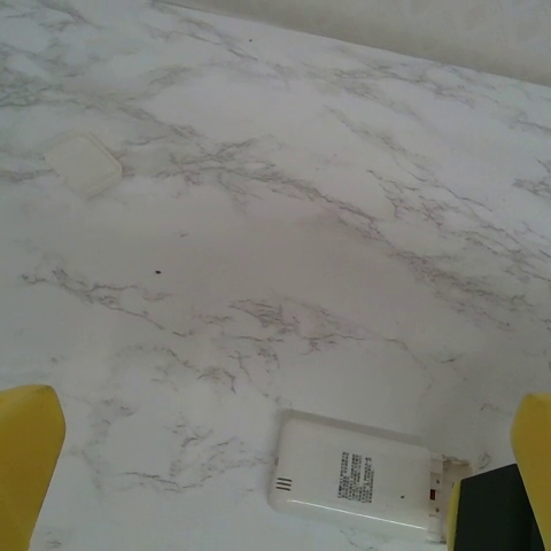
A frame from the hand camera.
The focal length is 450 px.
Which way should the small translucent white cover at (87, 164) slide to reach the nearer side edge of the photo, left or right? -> Left
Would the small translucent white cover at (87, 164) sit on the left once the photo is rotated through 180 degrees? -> No
